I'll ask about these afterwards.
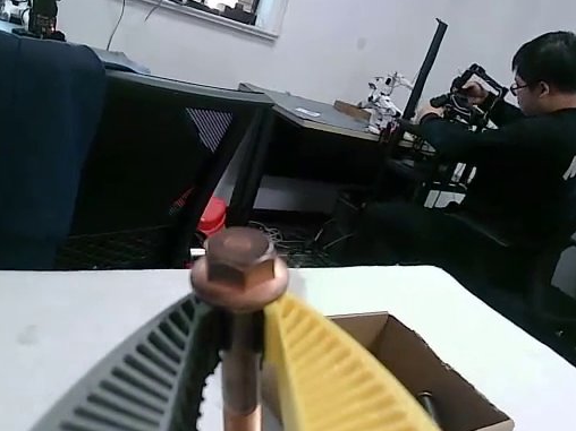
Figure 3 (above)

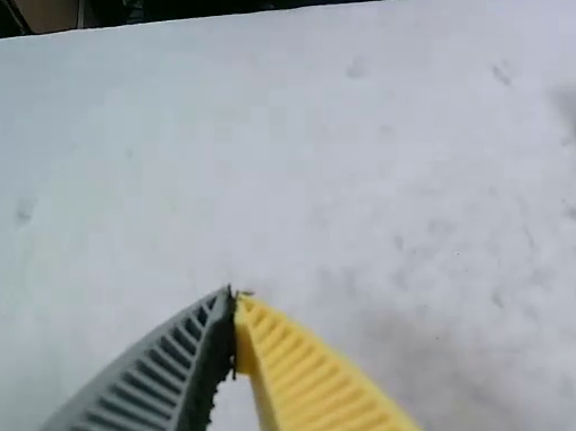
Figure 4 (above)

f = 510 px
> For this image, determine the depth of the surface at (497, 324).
about 0.260 m
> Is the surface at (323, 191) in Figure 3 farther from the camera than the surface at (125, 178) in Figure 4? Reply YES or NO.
YES
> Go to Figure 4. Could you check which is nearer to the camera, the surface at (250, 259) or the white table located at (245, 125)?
the surface at (250, 259)
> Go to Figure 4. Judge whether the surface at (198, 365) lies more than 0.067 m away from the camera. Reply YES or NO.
YES
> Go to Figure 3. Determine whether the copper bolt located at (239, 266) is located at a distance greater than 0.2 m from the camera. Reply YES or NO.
NO
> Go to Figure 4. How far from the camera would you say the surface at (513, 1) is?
about 0.406 m
